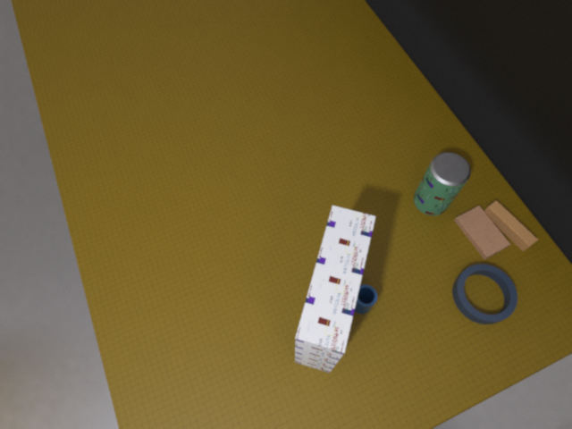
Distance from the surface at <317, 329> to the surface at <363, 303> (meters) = 0.209 metres
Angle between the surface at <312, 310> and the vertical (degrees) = 90°
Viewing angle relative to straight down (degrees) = 26°
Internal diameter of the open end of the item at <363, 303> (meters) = 0.027 metres
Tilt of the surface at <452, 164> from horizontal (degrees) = 0°
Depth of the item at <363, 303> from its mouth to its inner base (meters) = 0.046 metres
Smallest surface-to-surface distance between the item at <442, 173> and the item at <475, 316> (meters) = 0.112 metres
